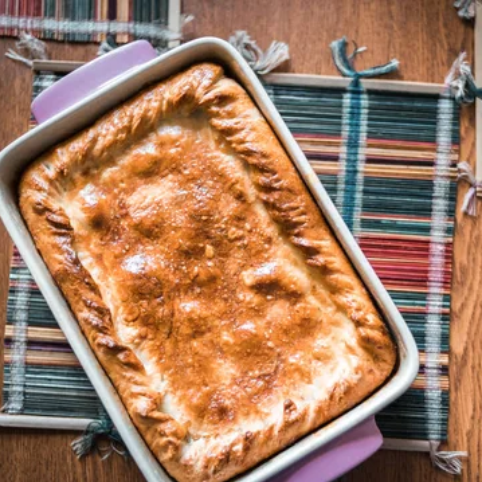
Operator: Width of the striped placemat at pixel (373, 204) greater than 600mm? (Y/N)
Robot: N.
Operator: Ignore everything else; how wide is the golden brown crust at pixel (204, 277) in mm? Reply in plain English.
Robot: The golden brown crust at pixel (204, 277) measures 204mm across.
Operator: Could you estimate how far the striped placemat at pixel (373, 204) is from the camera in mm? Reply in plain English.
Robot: The z-distance from the camera to the striped placemat at pixel (373, 204) is 865mm.
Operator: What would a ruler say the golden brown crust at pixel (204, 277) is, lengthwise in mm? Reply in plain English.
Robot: The true length of the golden brown crust at pixel (204, 277), not its pixel size, is 290mm.
